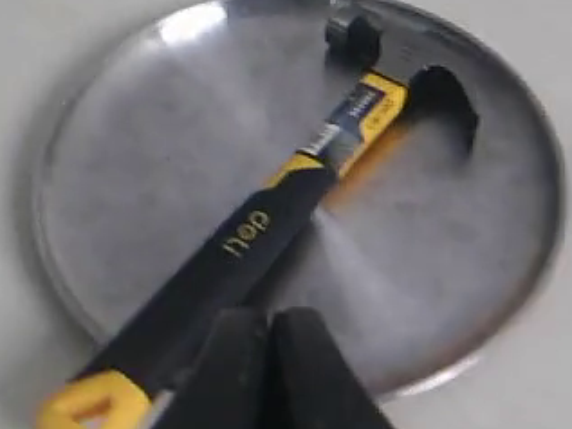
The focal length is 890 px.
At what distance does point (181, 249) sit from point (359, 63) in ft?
0.496

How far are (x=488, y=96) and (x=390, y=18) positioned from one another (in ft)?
0.248

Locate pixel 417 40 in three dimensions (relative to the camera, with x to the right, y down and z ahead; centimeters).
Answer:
(7.4, -9.8, 49.5)

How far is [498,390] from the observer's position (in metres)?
0.392

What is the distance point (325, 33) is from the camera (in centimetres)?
50.6

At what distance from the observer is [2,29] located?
53.2 cm

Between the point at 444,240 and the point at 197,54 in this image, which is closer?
the point at 444,240

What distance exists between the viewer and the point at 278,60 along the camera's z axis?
19.70 inches

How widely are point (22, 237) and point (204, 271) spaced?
0.379 feet

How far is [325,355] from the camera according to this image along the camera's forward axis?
104 millimetres

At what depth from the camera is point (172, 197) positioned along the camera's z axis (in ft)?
1.479

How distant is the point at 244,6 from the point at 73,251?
0.597ft

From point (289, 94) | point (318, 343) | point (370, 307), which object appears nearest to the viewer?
point (318, 343)

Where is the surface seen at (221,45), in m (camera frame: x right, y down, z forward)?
(-0.038, -0.097, 0.506)

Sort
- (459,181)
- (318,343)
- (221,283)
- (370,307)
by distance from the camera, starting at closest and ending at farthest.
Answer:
(318,343)
(221,283)
(370,307)
(459,181)

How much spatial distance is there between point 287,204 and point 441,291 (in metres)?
0.081

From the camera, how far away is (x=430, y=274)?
1.387 feet

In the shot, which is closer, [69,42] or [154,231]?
[154,231]

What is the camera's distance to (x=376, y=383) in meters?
0.387

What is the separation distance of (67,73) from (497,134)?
0.244 metres

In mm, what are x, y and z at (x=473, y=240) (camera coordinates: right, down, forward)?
(90, 12, 432)

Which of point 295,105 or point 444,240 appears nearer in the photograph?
point 444,240

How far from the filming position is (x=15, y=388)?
39.7cm
